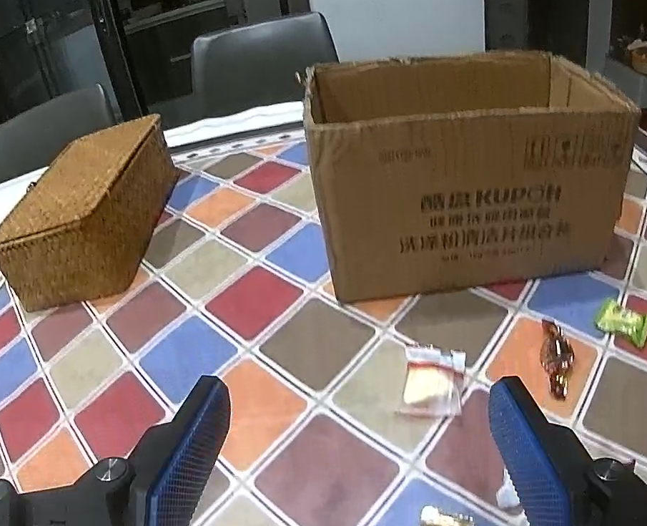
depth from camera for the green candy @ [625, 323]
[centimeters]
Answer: 26.7
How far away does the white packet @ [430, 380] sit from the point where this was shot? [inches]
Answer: 10.7
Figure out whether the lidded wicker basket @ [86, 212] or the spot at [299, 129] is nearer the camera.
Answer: lidded wicker basket @ [86, 212]
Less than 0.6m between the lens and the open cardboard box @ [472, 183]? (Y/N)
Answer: Y
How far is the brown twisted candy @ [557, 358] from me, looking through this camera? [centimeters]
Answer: 25.5
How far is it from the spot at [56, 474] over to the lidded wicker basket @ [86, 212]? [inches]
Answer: 8.9
